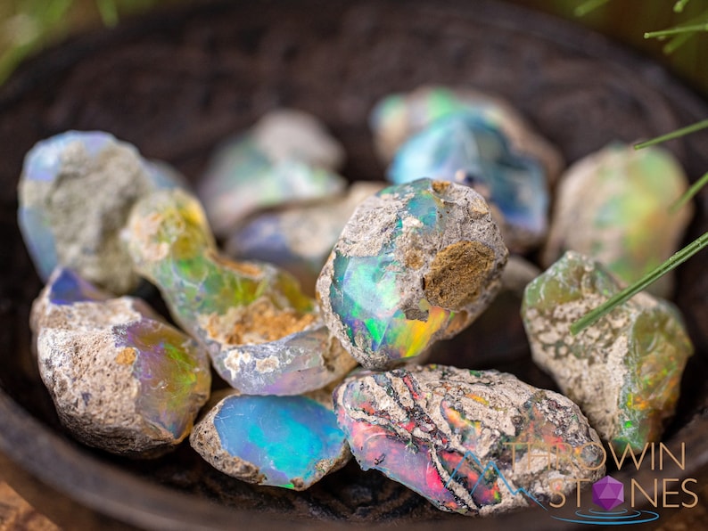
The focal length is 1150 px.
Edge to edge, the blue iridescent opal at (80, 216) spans 16 millimetres.
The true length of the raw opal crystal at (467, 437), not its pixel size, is 27 millimetres.
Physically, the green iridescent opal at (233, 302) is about 28 millimetres in length.
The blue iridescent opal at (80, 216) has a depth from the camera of 136 millimetres.
